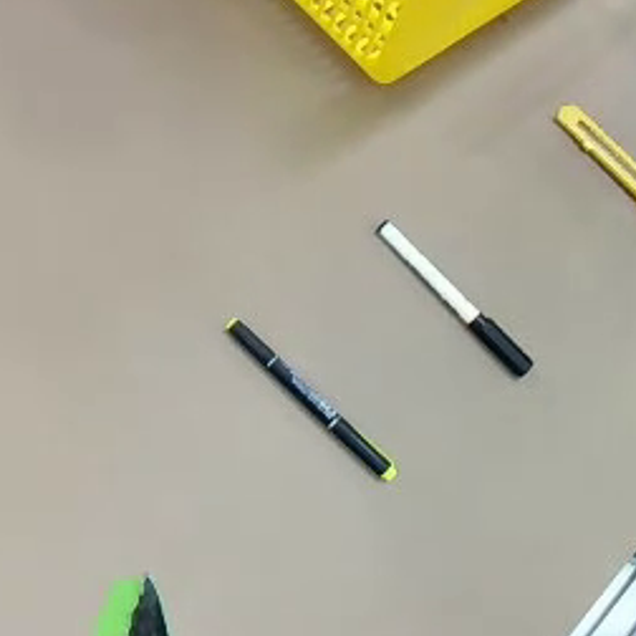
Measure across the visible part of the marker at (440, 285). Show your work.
True size ≈ 13.7 cm
Edges: (380, 225), (526, 371)
Size in the image = sqrt((526 - 380)^2 + (371 - 225)^2) = 206 px
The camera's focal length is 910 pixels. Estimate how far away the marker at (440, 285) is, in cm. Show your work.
Distance = focal length * true size / size in the image = 910 * 13.7 / 206 = 60.5 cm
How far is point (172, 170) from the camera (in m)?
0.575
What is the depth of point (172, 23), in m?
0.619
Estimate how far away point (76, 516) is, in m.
0.476
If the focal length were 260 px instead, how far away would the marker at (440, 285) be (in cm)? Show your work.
Distance = focal length * true size / size in the image = 260 * 13.7 / 206 = 17.3 cm
